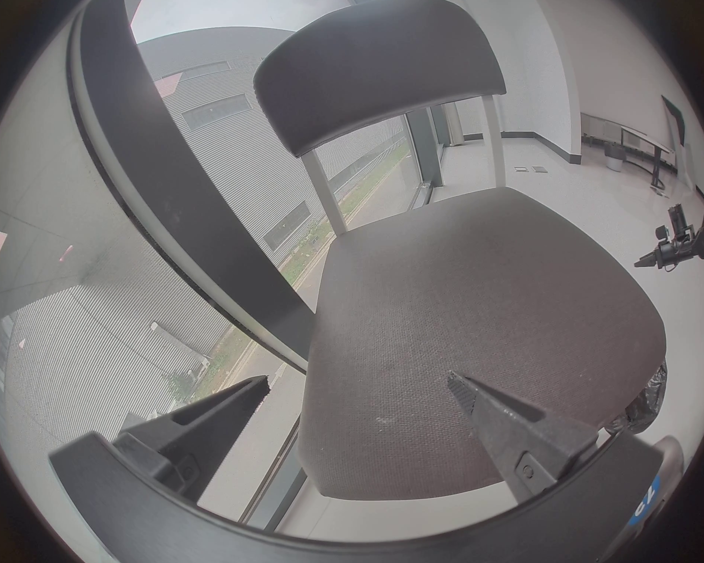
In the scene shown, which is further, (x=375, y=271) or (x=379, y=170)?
(x=379, y=170)

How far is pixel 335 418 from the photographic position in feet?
0.454

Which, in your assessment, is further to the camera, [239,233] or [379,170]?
[379,170]

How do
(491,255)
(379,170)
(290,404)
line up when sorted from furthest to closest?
(379,170)
(290,404)
(491,255)

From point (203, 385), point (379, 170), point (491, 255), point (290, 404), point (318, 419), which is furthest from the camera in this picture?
point (379, 170)

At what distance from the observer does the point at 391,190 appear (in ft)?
3.083

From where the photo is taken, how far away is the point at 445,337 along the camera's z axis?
6.08 inches

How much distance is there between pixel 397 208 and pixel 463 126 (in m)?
2.364

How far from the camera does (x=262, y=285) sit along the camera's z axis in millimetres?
209

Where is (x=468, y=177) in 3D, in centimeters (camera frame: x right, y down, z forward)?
(94.1, -83.4, 128.9)

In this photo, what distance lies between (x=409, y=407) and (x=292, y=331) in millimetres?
177

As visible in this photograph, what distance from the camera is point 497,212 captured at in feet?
0.788

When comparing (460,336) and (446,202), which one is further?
(446,202)

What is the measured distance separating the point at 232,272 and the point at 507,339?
0.862ft

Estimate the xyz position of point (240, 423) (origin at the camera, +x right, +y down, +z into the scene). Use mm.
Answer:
(-49, 62, 65)

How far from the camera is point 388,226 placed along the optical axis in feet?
1.047

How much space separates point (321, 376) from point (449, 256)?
0.645 ft

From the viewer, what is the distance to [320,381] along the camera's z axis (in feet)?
0.555

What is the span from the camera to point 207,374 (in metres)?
0.298

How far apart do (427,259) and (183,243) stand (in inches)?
10.28

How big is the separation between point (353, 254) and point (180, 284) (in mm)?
294

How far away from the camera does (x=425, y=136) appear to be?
1099 mm

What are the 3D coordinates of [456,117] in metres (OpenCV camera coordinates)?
(1.333, -2.084, 1.784)
